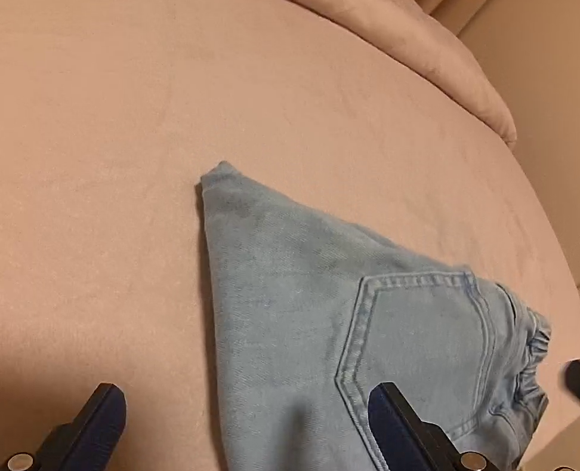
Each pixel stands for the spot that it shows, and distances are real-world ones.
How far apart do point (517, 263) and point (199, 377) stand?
0.457 meters

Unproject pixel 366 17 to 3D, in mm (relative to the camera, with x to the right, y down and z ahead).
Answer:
(143, -385, 558)

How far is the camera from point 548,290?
1.592 ft

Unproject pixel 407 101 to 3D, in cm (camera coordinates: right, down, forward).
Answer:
(17.6, -20.0, 50.3)

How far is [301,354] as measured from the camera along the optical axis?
0.155m

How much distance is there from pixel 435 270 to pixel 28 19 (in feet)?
1.183

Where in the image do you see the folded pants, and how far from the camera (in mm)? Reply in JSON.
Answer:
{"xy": [311, 357], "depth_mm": 156}

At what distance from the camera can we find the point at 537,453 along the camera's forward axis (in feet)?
0.888

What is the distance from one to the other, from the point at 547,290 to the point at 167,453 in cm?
58.6

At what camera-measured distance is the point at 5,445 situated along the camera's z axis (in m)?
0.086

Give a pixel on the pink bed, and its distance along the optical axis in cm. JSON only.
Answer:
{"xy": [14, 178], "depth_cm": 14.3}

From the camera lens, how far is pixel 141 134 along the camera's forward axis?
20.2cm

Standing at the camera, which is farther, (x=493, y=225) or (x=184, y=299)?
(x=493, y=225)

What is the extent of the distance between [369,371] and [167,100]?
209mm

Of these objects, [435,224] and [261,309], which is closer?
[261,309]

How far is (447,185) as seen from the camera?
0.409 m

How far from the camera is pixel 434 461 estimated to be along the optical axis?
0.226 feet

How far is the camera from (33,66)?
0.613ft
